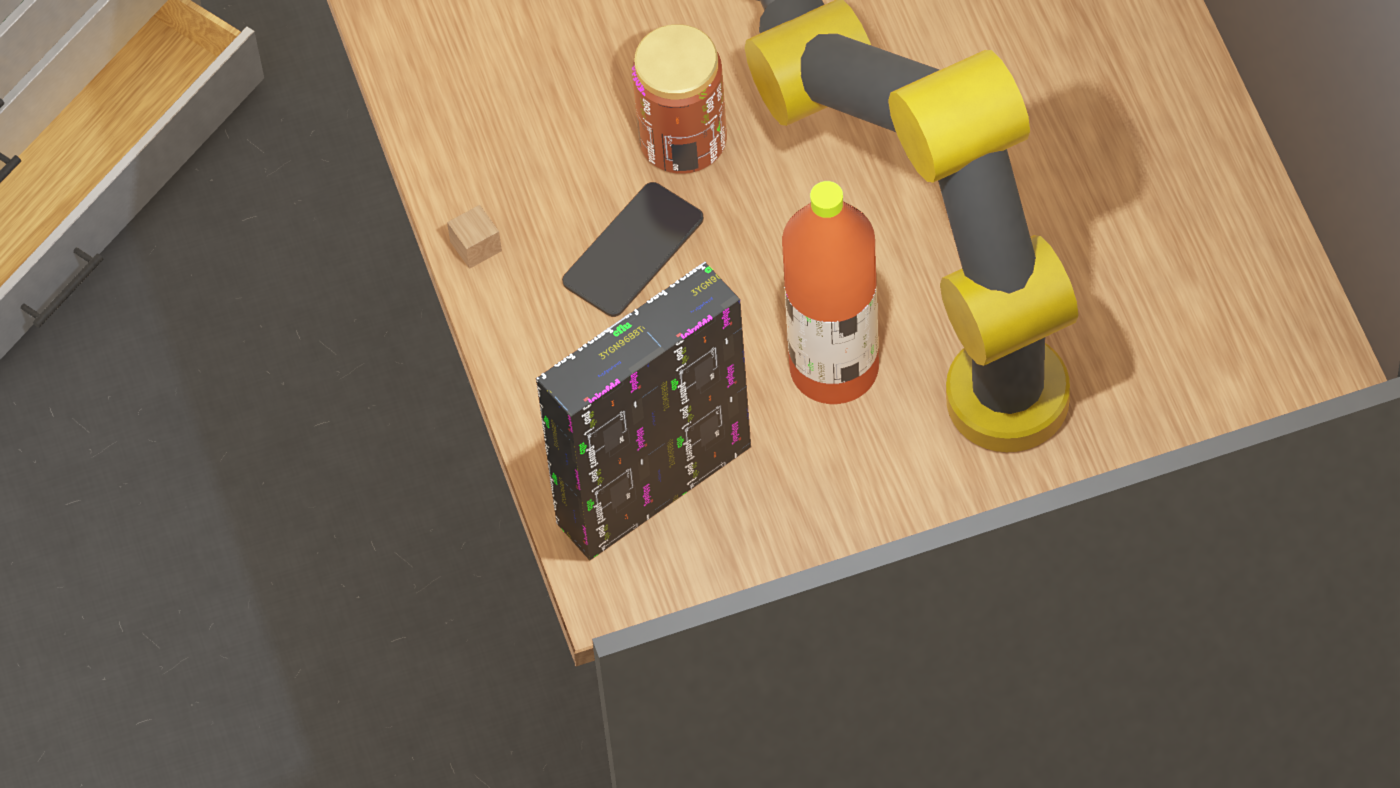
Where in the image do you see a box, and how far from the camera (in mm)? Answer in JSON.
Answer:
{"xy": [646, 410], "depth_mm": 4784}

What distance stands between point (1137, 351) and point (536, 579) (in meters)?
1.127

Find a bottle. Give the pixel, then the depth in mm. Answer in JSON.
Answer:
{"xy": [831, 298], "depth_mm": 4837}

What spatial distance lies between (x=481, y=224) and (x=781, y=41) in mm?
383

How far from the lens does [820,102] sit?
4.902 m

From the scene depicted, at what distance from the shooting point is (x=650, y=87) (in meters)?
5.032

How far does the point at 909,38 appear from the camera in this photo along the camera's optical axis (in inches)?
205.59

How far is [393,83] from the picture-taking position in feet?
17.135

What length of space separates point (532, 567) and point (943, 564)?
1384 mm

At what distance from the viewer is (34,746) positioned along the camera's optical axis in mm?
5850

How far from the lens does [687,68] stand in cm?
503.7

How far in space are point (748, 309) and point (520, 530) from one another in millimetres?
964

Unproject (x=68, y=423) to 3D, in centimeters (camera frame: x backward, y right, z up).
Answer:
(-606.5, -74.8, -3.5)

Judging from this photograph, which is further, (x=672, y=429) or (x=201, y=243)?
(x=201, y=243)

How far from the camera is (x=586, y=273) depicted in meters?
5.087

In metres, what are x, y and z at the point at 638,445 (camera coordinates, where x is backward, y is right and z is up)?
(-4.824, -0.058, -0.049)

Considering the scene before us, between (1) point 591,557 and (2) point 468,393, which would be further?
(2) point 468,393

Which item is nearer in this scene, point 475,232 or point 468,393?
point 475,232

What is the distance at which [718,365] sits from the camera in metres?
4.815
